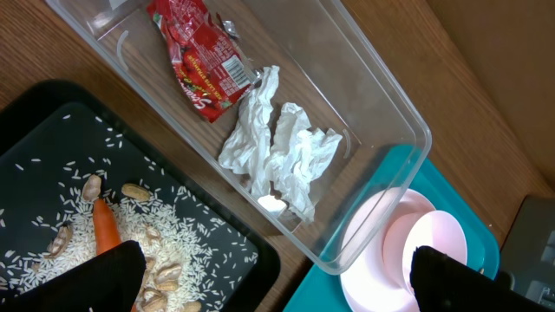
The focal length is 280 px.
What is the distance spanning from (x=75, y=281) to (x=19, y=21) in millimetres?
294

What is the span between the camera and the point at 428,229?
0.372 metres

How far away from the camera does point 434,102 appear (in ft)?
1.453

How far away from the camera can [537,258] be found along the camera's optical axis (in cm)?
45.0

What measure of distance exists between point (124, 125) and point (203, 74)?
91mm

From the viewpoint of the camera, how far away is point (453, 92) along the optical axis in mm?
461

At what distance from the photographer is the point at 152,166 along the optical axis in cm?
28.1

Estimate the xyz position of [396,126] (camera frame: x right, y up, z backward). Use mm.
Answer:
(135, 35, -320)

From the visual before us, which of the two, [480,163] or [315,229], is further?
[480,163]

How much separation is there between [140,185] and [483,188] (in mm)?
535

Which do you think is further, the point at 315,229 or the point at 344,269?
the point at 315,229

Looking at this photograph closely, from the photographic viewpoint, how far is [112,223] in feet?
0.839

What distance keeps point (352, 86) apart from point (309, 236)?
18.7 cm

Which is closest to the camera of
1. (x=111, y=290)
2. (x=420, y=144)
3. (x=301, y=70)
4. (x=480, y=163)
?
(x=111, y=290)

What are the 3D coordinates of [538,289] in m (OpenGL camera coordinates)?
(0.395, -0.202, -0.424)

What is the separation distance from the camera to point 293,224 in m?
0.340

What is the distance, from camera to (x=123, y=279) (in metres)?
0.084

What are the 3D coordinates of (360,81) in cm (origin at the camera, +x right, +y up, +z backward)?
(8.9, 8.3, -30.6)

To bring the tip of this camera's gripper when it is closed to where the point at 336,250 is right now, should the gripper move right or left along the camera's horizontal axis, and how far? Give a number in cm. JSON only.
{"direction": "right", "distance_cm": 6.4}

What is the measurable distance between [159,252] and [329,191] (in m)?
0.208

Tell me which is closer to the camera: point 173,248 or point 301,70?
point 173,248

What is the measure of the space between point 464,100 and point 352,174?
26.3 centimetres

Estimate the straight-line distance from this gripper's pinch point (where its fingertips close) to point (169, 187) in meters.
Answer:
0.219

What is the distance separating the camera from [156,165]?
0.283m

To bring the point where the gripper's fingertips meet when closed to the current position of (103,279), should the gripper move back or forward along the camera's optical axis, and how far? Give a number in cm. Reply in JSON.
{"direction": "back", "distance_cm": 2.1}

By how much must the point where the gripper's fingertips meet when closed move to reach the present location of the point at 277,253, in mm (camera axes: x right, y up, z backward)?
(0, -76, -226)

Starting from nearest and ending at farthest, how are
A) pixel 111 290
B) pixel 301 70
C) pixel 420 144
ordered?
1. pixel 111 290
2. pixel 420 144
3. pixel 301 70
